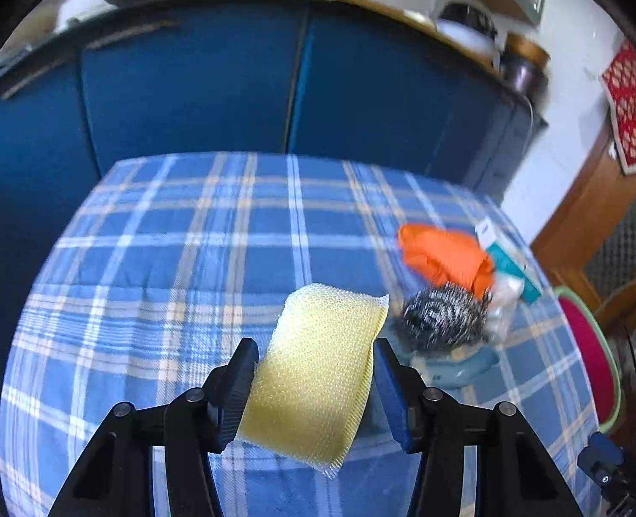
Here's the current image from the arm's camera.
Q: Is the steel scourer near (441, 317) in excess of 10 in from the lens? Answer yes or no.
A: no
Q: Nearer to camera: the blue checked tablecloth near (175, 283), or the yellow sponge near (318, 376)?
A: the yellow sponge
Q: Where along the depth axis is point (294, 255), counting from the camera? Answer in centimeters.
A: roughly 19.5 cm
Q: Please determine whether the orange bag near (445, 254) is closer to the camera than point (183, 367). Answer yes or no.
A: no
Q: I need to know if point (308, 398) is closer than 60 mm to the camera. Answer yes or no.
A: no
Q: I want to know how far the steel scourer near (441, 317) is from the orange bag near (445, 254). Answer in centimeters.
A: roughly 6.2 cm
